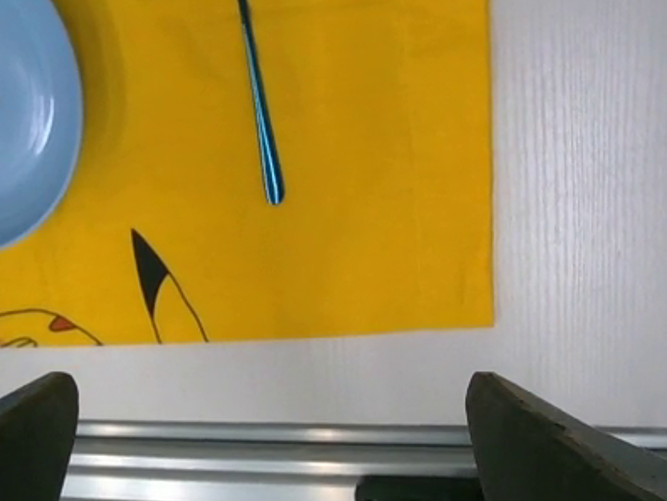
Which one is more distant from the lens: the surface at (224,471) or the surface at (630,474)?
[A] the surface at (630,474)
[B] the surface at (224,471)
[B] the surface at (224,471)

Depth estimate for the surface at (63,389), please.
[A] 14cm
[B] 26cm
[A] 14cm

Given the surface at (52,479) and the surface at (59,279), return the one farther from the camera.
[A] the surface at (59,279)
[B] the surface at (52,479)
[A] the surface at (59,279)

